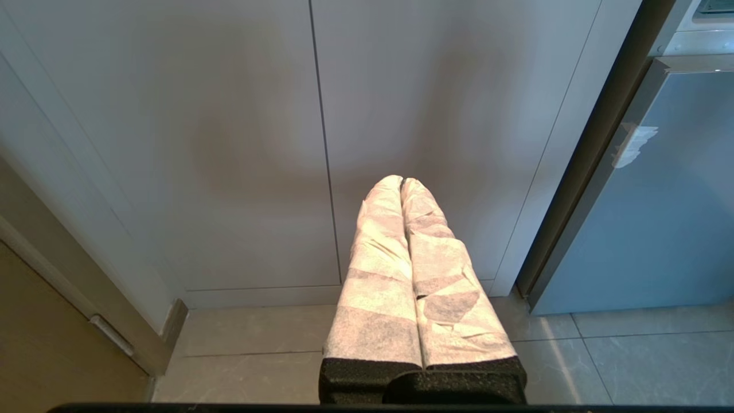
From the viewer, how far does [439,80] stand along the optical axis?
2.228 feet

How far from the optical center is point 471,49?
2.112 ft

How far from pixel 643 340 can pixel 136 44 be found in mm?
1425

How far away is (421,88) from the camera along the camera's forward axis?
2.258ft

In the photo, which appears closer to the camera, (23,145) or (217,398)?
(23,145)

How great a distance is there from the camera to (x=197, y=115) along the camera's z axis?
2.293 feet

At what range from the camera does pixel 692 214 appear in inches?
33.30

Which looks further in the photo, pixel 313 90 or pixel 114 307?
pixel 114 307

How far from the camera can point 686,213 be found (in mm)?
842

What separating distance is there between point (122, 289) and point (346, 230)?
525mm

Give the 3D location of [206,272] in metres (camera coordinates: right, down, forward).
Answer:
(-0.428, 0.178, 1.032)

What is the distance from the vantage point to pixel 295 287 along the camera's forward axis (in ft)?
3.655

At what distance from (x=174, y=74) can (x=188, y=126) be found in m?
0.103

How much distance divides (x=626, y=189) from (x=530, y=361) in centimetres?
55.0

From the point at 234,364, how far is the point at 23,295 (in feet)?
1.850

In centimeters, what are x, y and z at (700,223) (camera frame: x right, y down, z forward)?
(77.5, 4.2, 87.1)

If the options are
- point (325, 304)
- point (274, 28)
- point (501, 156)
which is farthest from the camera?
point (325, 304)

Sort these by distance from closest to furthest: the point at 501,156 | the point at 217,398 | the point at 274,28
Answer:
1. the point at 274,28
2. the point at 501,156
3. the point at 217,398

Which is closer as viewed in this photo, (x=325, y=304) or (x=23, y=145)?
(x=23, y=145)

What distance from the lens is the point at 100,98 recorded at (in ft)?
2.164

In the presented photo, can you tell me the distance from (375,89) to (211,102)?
0.296m

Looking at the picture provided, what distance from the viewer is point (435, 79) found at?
2.227 feet

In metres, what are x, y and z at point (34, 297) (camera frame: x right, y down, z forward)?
(-0.555, 0.156, 0.644)
